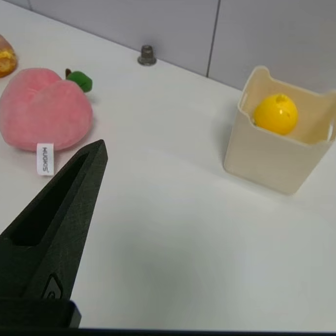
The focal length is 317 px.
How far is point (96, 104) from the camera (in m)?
0.52
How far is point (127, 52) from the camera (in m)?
0.61
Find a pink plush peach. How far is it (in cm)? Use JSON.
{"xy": [44, 111], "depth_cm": 39.5}
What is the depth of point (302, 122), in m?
0.46
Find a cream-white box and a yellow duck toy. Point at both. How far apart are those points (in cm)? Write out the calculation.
Cream-white box: at (272, 164), depth ≈ 40.9 cm
Yellow duck toy: at (276, 114), depth ≈ 39.1 cm
Offset across the image ≈ 6.3 cm
Depth offset = 40.9 − 39.1 = 1.8 cm
Distance = √(offset across the image² + depth offset²) = √(6.3² + 1.8²) = 6.6 cm
